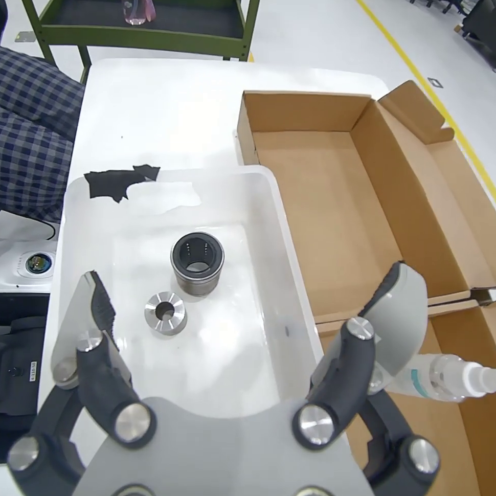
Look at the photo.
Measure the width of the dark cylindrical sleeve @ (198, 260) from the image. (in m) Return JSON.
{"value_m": 0.047}
